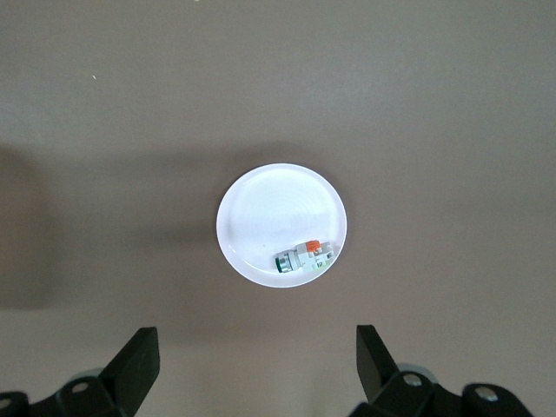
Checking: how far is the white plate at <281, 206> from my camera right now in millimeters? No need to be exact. 479 mm
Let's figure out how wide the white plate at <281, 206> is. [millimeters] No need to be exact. 184 mm
